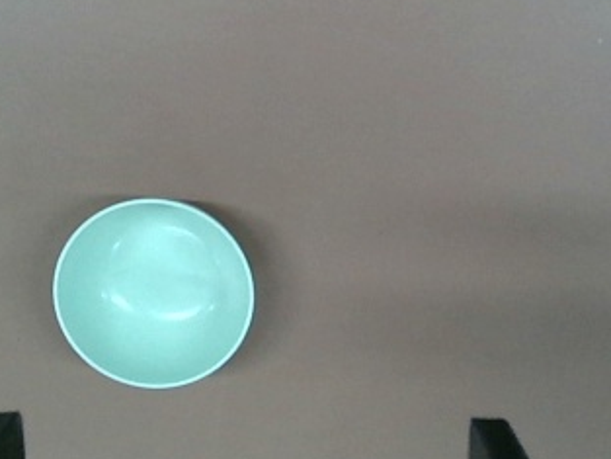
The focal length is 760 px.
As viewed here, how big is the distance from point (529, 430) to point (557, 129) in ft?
0.765

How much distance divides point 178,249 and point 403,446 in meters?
0.231

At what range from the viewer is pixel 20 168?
0.535 metres

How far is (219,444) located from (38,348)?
15.5cm

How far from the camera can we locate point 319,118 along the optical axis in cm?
53.1

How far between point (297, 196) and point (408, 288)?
0.108 m

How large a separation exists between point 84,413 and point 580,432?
0.380 m

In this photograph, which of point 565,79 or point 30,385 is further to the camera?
point 30,385

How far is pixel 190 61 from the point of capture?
0.518 m

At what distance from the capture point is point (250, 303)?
532mm

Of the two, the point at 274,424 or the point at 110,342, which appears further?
the point at 274,424

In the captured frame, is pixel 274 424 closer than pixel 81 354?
No

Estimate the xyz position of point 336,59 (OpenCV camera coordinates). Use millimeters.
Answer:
(22, -119, 520)

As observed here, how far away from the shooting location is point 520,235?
1.827ft

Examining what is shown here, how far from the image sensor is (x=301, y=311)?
0.568 m

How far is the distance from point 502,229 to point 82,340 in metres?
0.310

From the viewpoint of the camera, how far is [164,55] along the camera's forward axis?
0.517m

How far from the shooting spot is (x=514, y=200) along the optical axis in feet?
1.805

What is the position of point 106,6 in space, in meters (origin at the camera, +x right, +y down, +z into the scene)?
(-0.137, -0.153, 0.507)

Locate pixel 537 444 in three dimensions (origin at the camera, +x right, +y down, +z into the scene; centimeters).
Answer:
(17.9, 16.5, 59.9)

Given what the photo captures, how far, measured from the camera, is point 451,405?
1.936 feet
